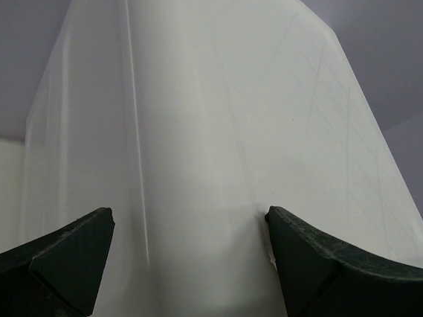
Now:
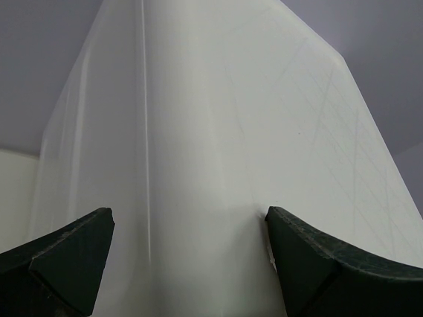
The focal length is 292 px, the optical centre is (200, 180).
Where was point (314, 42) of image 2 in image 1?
[305, 16]
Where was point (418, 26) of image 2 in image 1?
out of view
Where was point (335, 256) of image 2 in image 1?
on the gripper
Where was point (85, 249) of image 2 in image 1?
on the gripper
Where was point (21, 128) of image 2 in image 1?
[2, 113]
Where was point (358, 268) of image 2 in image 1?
on the gripper
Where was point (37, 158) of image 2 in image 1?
[22, 144]
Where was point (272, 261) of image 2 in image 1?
on the gripper
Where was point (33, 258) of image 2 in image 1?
on the gripper
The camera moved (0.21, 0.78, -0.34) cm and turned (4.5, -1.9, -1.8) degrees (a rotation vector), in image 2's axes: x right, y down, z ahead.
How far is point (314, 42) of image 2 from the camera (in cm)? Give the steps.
In image 1: (305, 16)
Lens distortion: small
With the camera's turn undone = (305, 16) rotated by (-4.5, 1.9, 1.8) degrees = (316, 47)
Disparity in y = 47 - 42 = 5 px, too small to triangulate
Depth by eye ≈ 38.7 cm
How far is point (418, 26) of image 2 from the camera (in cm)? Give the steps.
In image 1: out of view, so can't triangulate
Depth by eye ≈ 40.9 cm
